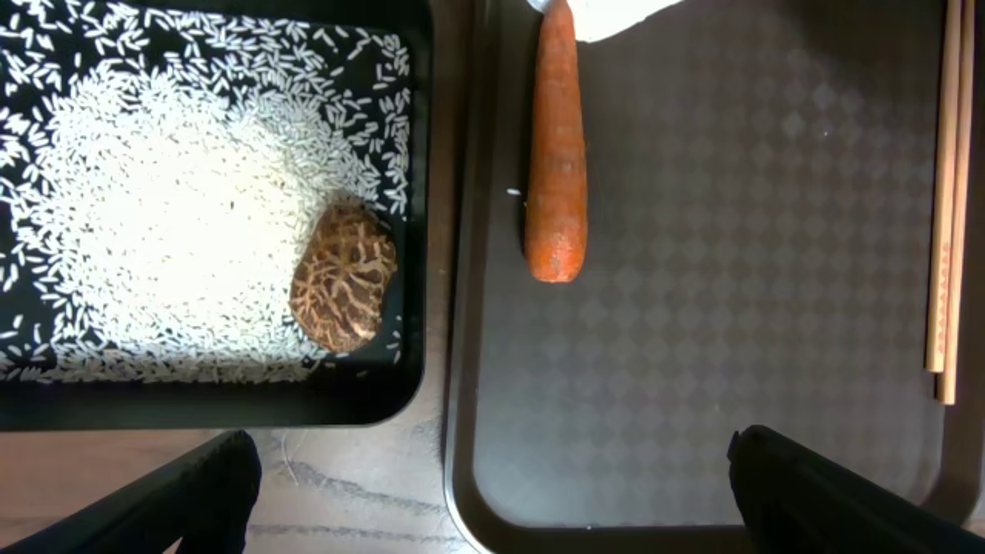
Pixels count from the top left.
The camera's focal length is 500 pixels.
> Determine how far the end effector tips are from the brown tray near [736, 320].
21.4 cm
> To center the carrot near [559, 183] on the gripper's axis, what sideways and vertical motion is required?
right 2.9 cm / up 1.1 cm
> Would the hand remain short of the carrot near [559, 183] following a 9.9 cm forward move along its axis? Answer yes or no.
yes
